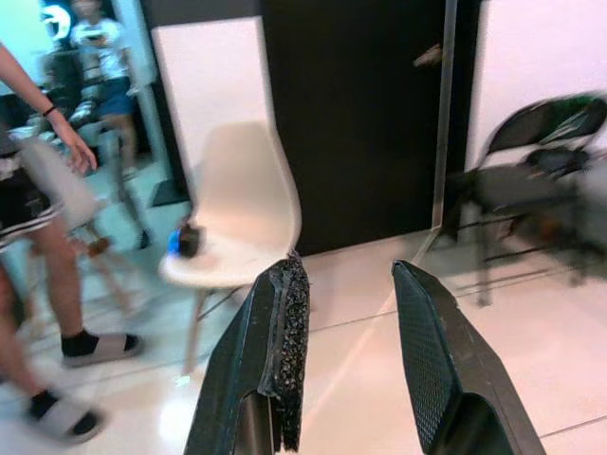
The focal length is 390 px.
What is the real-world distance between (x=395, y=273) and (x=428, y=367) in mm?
32

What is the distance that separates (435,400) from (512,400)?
1.3cm

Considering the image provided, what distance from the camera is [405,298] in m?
0.095

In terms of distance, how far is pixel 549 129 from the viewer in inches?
47.28

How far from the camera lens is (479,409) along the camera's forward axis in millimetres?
66

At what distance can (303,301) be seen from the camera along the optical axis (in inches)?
3.58

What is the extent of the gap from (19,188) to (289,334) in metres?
1.156

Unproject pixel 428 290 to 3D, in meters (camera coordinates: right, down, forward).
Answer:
(0.029, 0.015, 0.088)

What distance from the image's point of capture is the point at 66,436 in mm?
1026

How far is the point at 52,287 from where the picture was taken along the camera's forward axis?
111.1 cm

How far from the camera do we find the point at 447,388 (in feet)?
0.229

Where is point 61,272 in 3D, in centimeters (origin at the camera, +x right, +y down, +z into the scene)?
(-68.8, 14.0, 109.4)

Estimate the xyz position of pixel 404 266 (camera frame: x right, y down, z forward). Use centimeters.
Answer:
(2.8, 1.2, 10.7)

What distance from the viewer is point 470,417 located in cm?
6.7

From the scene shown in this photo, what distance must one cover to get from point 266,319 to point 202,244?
1.118 m

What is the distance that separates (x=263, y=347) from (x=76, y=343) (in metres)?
1.386

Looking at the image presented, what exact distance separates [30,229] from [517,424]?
1200mm

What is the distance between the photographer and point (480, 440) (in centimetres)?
6.7
